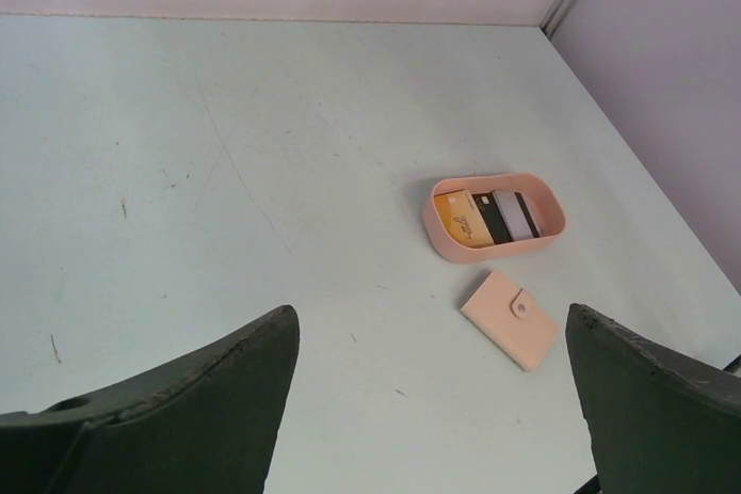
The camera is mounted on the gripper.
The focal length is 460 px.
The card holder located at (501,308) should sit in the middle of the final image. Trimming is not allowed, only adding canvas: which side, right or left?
right
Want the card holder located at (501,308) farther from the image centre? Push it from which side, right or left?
left
